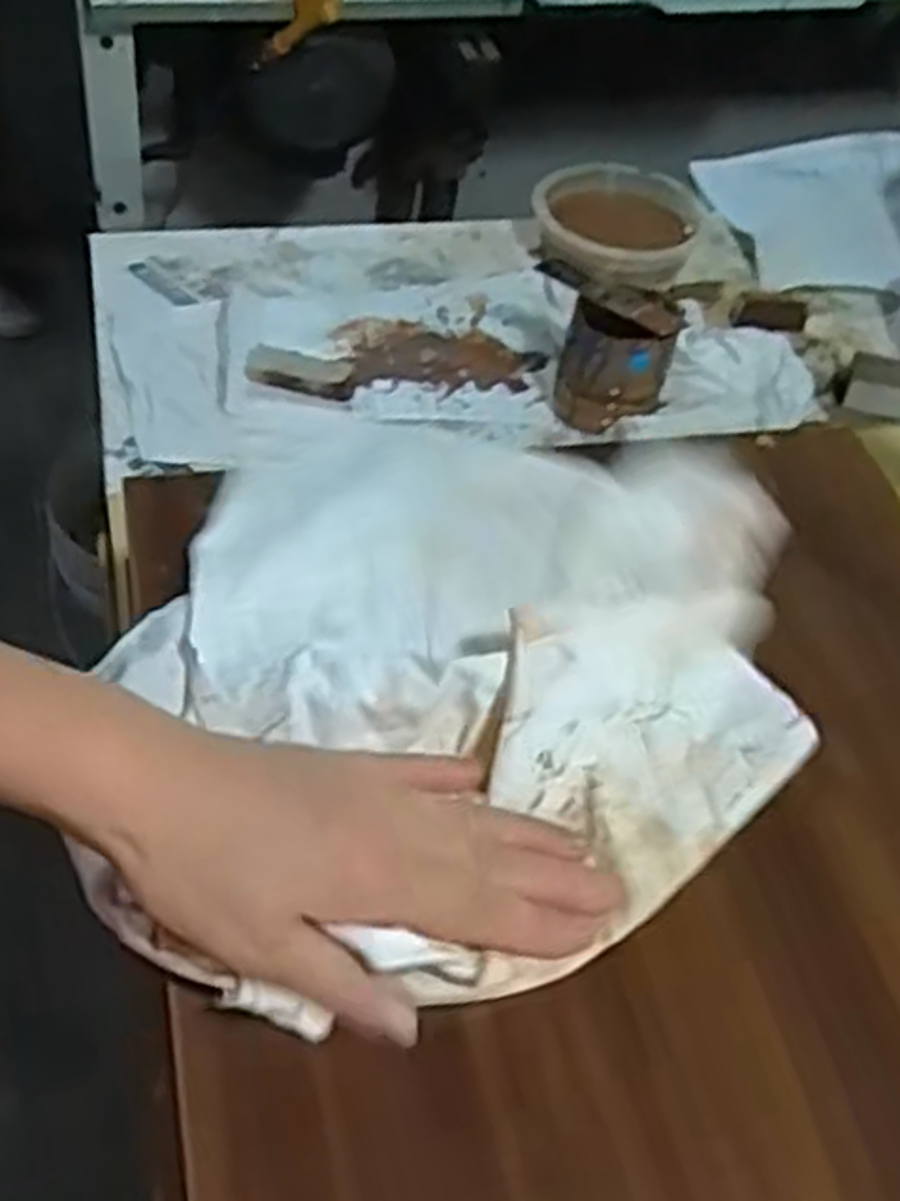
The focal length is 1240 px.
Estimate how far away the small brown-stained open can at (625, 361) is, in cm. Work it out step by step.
Edges: (634, 292), (590, 433)
Physical size ≈ 9.2 cm
Size in pixels = √((634 - 590)² + (433 - 292)²) = 148 px
Depth = focal length × physical size / size in pixels = 1240 × 9.2 / 148 = 77.1 cm
